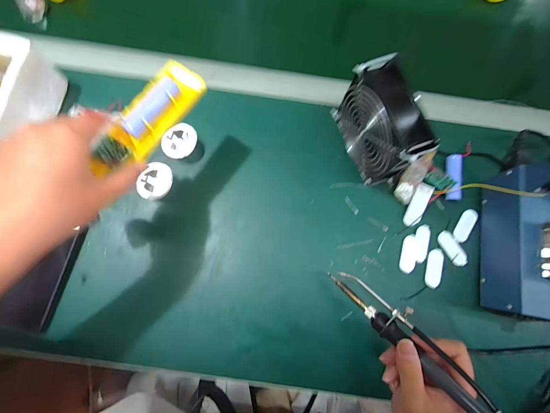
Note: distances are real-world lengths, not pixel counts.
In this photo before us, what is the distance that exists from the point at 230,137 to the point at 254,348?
293 millimetres

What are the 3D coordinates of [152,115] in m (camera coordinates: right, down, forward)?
(-0.116, -0.087, 0.270)

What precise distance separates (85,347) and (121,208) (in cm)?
17.8

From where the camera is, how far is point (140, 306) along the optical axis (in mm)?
364

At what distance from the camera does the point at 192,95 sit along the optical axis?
0.949 ft

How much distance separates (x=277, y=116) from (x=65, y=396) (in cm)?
69.7

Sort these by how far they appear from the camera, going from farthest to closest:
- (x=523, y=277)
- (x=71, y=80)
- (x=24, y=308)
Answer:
1. (x=71, y=80)
2. (x=24, y=308)
3. (x=523, y=277)

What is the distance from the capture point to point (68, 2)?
479mm

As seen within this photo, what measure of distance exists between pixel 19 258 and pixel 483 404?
1.205 ft

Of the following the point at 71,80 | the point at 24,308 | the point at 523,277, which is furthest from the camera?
the point at 71,80

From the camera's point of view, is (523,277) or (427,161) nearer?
(523,277)

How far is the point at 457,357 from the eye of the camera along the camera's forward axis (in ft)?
0.85

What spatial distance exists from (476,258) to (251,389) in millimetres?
359

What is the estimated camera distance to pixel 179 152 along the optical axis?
390mm

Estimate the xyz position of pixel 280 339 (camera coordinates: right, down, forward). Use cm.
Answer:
(0.7, 17.1, 36.4)

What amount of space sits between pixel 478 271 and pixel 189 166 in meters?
0.43

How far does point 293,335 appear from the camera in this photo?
366 millimetres

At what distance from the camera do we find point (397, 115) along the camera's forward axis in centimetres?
30.8

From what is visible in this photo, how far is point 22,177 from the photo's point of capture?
0.19 m

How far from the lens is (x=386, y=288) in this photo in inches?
14.84

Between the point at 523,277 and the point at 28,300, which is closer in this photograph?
the point at 523,277

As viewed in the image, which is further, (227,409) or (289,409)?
(289,409)

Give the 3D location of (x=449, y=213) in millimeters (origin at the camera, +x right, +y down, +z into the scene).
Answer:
(249, 10, 404)
